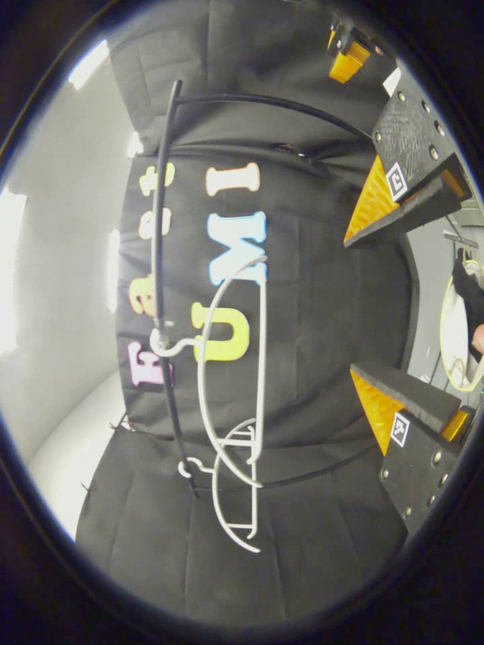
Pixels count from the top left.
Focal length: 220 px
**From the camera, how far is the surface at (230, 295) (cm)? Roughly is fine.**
109 centimetres.

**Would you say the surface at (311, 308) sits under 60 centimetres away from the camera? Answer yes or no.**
No.

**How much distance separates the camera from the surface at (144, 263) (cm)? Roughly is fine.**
106 centimetres.

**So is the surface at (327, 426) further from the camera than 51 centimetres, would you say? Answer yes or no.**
Yes.

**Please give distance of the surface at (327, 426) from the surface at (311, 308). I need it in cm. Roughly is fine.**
76 centimetres.

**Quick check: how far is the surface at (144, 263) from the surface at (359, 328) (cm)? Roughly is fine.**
141 centimetres.

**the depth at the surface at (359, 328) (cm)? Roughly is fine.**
102 centimetres.

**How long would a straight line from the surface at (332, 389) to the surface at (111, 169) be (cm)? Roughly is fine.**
375 centimetres.

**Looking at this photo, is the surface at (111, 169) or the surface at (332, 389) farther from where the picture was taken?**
The surface at (111, 169).

